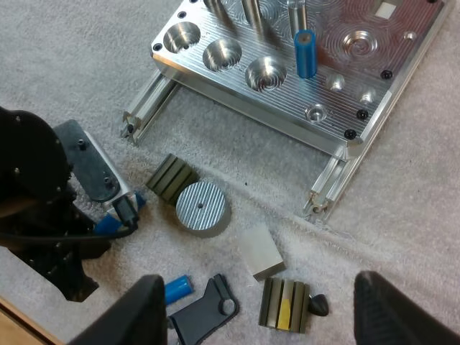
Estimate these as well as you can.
(1) Which direction, left or right in the image, do you nudge the pale block located at x=259, y=250 to move it nearer the ribbed block located at x=173, y=179?
Solution: left
(2) Sweeping your gaze from the left side of the picture, which of the pale block located at x=259, y=250 or the ribbed block located at x=173, y=179 would you notice earlier?
Solution: the ribbed block
